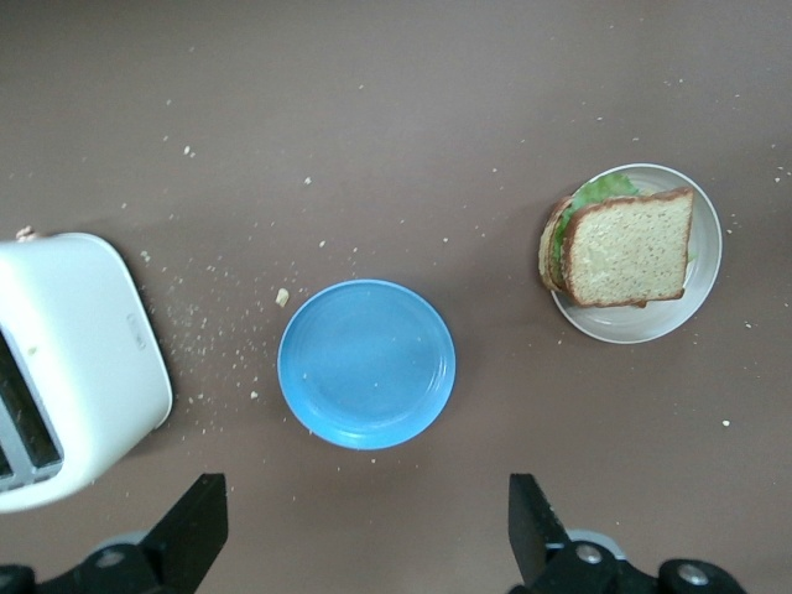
<question>If the image is rotated 180 degrees, which side of the sandwich does the white toaster end up on: right or left?</question>
<answer>Right.</answer>
<question>Between the white toaster and the sandwich, which would min() with key set to pixel x return, the sandwich or the white toaster?</question>
<answer>The white toaster.</answer>
<question>After applying np.flipud to the image, which would appear higher, the white toaster or the sandwich?</question>
<answer>The white toaster.</answer>
